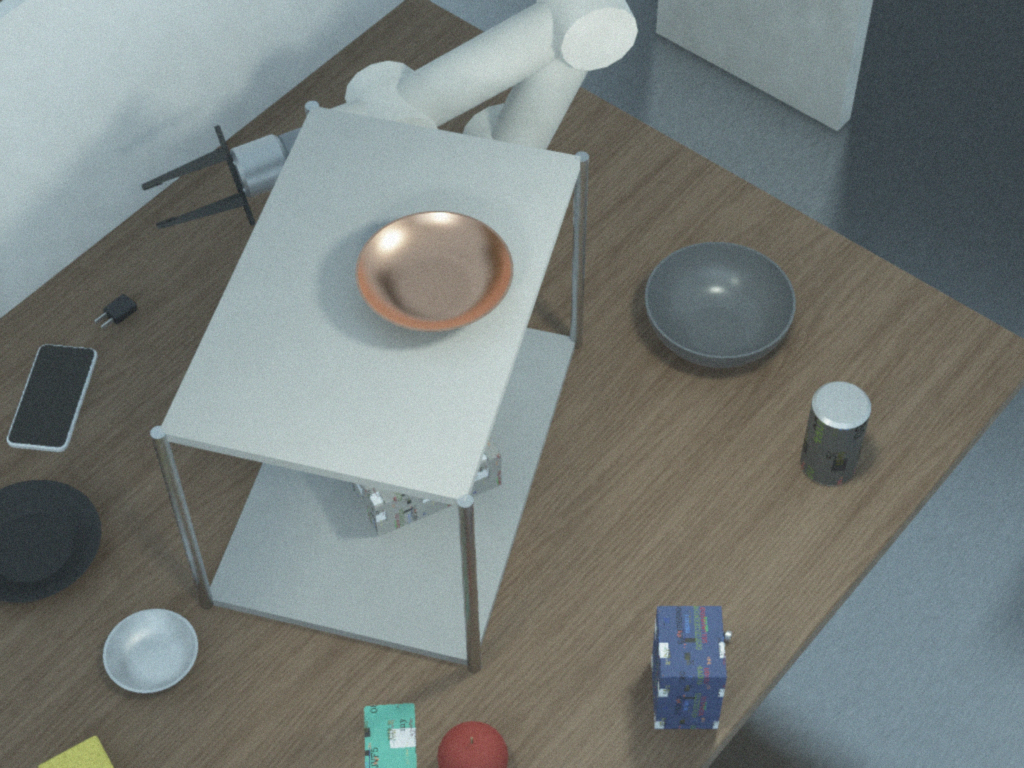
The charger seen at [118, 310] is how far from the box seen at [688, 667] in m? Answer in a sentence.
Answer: The box seen at [688, 667] and the charger seen at [118, 310] are 0.88 m apart.
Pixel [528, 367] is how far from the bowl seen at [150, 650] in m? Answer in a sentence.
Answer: The bowl seen at [150, 650] and pixel [528, 367] are 0.56 m apart.
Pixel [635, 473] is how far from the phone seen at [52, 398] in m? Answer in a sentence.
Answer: The phone seen at [52, 398] and pixel [635, 473] are 0.71 m apart.
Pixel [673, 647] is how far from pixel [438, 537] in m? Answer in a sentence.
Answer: Pixel [438, 537] and pixel [673, 647] are 0.34 m apart.
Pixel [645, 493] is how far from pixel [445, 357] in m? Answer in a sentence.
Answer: Pixel [445, 357] and pixel [645, 493] are 0.40 m apart.
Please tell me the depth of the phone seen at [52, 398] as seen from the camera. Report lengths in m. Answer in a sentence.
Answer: In this image, the depth of the phone seen at [52, 398] is roughly 2.21 m.
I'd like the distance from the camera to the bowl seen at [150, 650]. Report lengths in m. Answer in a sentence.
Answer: In this image, the depth of the bowl seen at [150, 650] is roughly 2.00 m.
